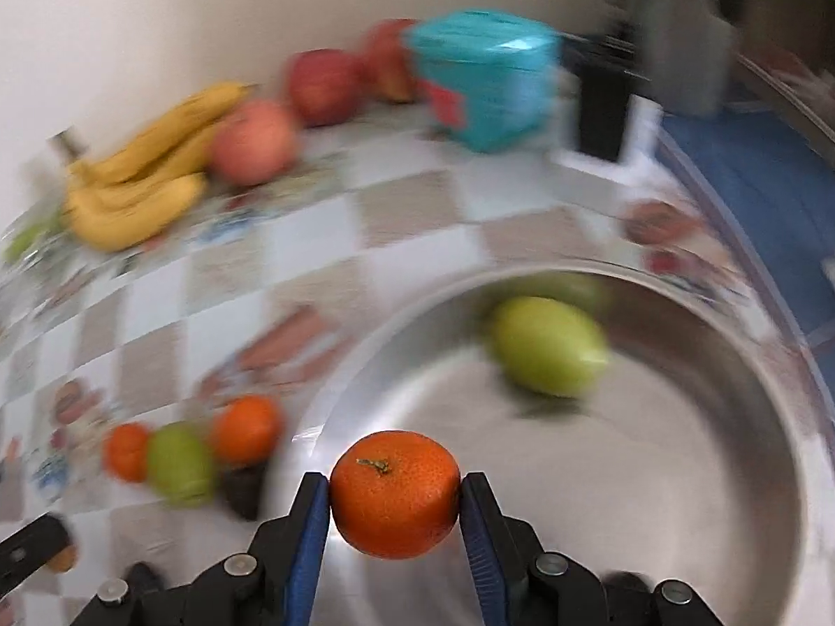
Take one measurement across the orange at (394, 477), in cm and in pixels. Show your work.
Real size ≈ 3.7 cm
Endpoints: (394, 431), (394, 558)
Size in the image = 558 − 431 = 127 px
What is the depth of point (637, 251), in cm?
20.7
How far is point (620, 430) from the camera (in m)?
0.174
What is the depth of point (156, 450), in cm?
19.4
